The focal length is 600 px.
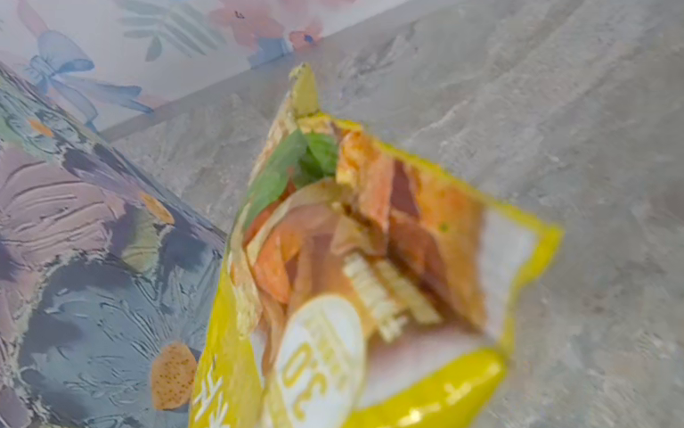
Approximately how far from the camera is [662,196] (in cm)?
34.1

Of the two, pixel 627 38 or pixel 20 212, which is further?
pixel 627 38

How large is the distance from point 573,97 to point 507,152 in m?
0.046

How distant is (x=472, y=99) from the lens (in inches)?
17.18

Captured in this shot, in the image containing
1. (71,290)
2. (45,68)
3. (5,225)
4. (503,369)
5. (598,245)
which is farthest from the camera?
(45,68)

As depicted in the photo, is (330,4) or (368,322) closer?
(368,322)

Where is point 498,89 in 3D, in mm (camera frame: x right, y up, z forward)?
(98, 74, 429)

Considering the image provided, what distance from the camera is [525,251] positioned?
7.1 cm

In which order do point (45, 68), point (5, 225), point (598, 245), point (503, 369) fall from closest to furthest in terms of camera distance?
point (503, 369) → point (5, 225) → point (598, 245) → point (45, 68)

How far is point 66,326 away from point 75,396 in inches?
1.31

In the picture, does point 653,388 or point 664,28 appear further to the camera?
point 664,28

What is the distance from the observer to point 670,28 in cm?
38.3

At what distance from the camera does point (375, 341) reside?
0.239 feet

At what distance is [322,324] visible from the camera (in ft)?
0.265

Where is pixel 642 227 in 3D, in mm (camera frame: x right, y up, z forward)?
(151, -10, 339)

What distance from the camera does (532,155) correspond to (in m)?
0.394

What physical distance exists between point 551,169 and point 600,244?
0.055 metres

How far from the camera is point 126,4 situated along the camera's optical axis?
0.578 metres

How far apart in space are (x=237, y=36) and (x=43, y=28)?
8.45 inches

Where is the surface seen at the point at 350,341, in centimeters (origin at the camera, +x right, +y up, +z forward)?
(0.0, -1.5, 7.5)

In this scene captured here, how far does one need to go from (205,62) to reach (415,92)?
10.36 inches

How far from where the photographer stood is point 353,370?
73mm

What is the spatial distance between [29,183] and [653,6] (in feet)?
1.180
